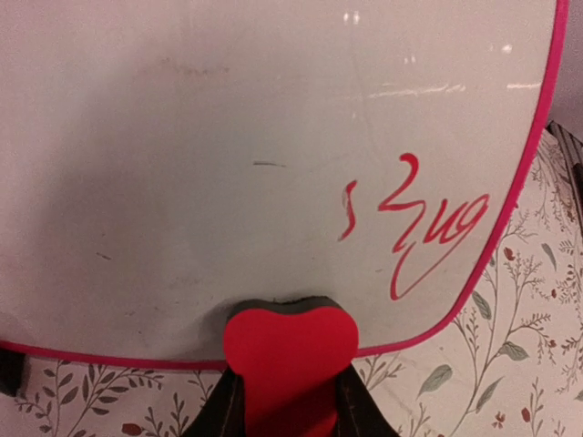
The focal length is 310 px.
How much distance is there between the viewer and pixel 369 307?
10.7cm

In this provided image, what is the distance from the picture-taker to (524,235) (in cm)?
20.7

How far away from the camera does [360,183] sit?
0.079 m

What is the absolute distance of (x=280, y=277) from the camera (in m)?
0.093

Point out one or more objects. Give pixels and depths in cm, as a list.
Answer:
- red eraser (290,350): 8.0 cm

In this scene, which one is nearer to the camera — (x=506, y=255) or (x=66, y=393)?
(x=66, y=393)

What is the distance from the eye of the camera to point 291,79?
62 millimetres

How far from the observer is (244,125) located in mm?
66

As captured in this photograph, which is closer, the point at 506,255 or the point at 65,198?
the point at 65,198

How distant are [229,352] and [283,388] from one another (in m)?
0.019

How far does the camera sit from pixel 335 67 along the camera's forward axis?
62 millimetres

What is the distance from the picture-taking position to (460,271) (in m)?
0.105

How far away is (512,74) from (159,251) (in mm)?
112

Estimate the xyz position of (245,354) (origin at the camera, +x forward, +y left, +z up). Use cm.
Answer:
(7.9, 1.2, -3.8)

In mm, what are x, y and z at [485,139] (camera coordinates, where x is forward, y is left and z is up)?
(76, -56, 21)
